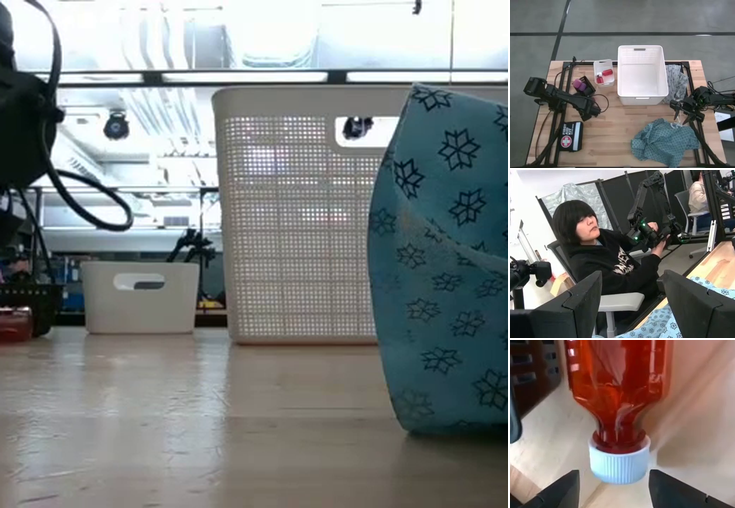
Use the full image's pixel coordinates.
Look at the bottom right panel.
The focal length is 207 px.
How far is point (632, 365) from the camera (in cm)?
7.9
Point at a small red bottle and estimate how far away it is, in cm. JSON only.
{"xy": [617, 376], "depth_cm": 8.1}
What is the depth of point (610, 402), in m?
0.086
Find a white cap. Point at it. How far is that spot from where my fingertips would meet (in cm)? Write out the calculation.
Where the fingertips would meet: pixel (615, 477), depth ≈ 11.0 cm
White cap: pixel (618, 460), depth ≈ 9.4 cm
Forward = object depth - fingertip depth = 9.4 - 11.0 = -1.6 cm
Right of the fingertips ≈ 0.0 cm
Down from the fingertips ≈ -1.1 cm
Total distance = √(forward² + right² + down²) = √((-1.6)² + 0.0² + (-1.1)²) = 1.9 cm
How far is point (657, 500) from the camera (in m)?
0.094
